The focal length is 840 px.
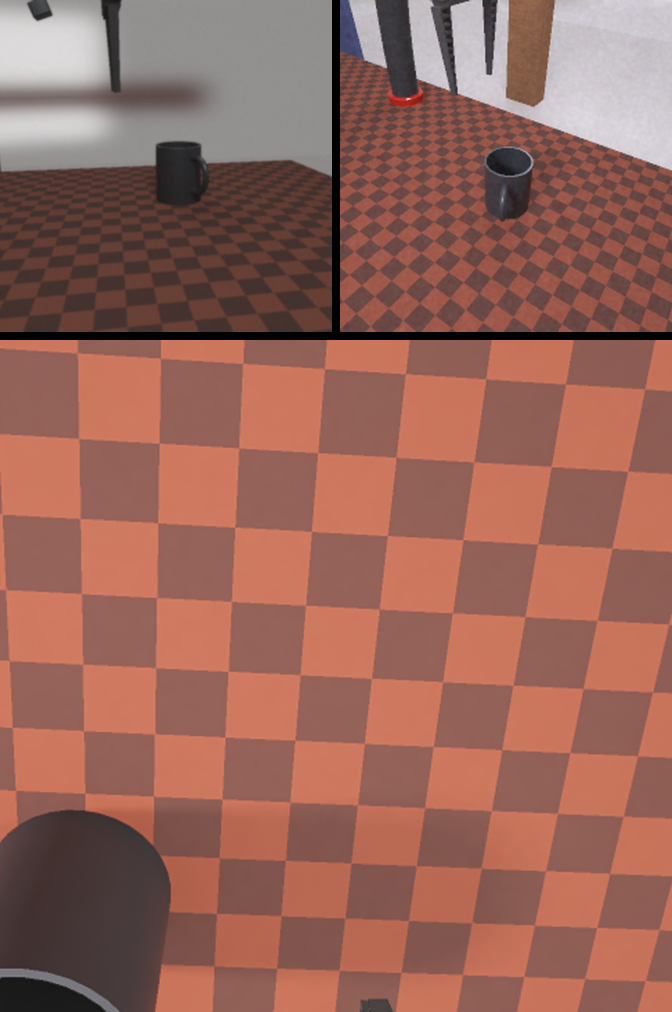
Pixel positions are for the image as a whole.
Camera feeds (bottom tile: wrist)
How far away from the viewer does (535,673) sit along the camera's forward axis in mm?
324

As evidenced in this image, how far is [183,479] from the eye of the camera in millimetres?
285

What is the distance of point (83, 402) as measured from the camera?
0.896ft

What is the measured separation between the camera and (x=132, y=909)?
289 mm

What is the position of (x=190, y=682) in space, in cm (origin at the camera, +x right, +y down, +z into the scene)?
(-5.4, 0.2, 31.1)

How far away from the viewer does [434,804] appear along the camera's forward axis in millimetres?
339

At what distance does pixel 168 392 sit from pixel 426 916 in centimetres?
23.2

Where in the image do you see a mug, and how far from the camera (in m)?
(57, 924), 0.260 m

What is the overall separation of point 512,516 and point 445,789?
0.109m

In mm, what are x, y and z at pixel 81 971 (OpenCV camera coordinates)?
(-76, 89, 247)

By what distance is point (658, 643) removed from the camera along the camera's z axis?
0.324m

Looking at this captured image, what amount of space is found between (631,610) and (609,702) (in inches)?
1.45

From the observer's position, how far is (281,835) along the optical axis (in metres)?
0.338

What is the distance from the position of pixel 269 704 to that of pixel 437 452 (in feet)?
0.358

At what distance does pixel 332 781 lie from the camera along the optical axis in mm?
331
